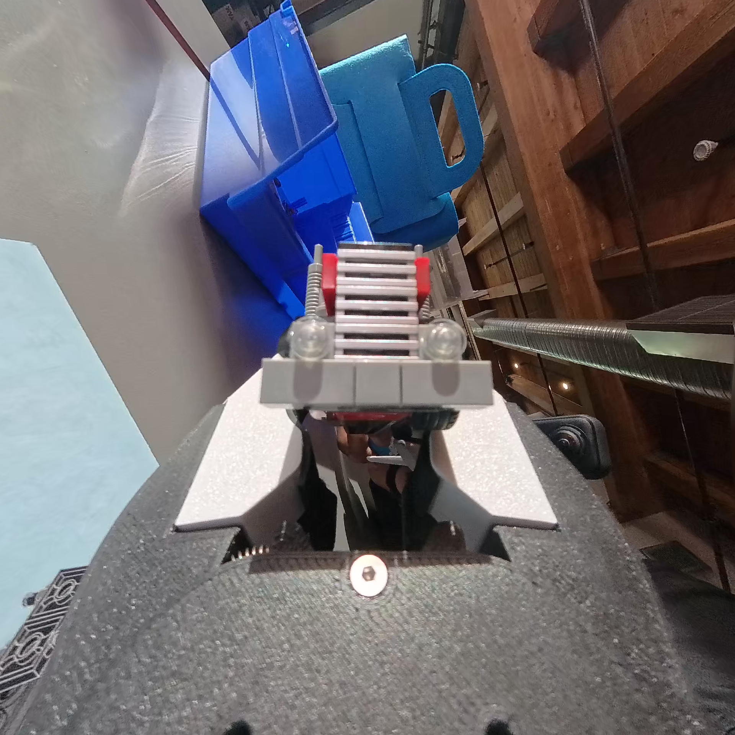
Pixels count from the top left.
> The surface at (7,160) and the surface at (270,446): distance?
~121 millimeters
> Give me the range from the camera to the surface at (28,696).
~62 millimeters
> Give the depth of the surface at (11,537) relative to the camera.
~67 millimeters
